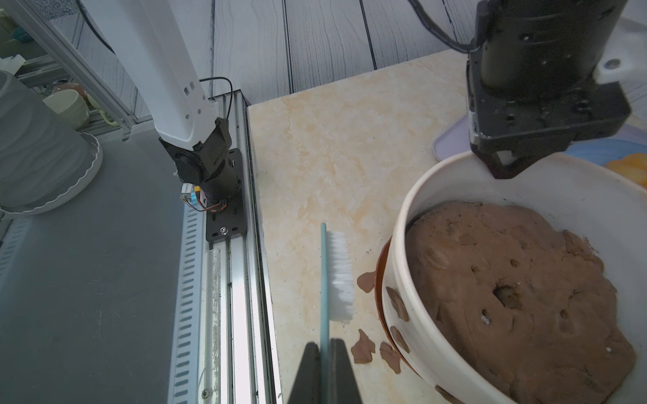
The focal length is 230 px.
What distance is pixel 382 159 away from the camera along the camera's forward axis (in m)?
0.442

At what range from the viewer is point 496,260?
0.213 metres

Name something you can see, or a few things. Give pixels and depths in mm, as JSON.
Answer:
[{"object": "brush", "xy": [337, 277], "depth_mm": 108}, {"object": "dried mud", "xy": [396, 304], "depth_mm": 180}]

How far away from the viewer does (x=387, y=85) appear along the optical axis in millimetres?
550

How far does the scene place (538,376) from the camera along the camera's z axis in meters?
0.166

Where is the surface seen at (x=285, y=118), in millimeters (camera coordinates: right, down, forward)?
(-90, -181, 548)

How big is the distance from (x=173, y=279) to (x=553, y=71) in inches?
19.03

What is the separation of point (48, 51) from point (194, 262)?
0.489m

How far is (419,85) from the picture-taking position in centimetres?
53.3

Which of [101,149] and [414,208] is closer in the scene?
[414,208]

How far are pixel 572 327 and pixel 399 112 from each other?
0.419 m

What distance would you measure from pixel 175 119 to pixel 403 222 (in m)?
0.285

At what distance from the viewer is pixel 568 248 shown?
212mm

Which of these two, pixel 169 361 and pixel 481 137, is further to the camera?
pixel 169 361

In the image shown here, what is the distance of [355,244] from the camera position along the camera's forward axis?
1.194 feet

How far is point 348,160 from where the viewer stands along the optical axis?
0.454 metres

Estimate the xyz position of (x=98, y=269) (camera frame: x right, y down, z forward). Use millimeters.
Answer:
(-400, 112, 399)

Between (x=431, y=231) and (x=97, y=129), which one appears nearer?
(x=431, y=231)
